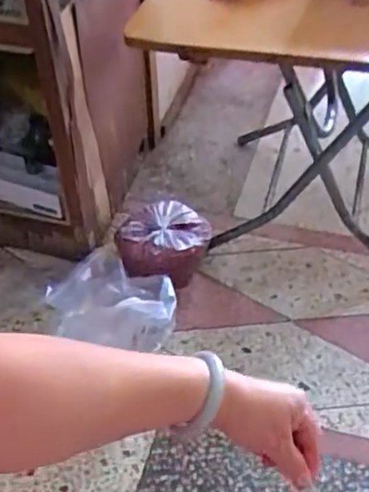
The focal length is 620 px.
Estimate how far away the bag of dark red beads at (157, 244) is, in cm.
145.3
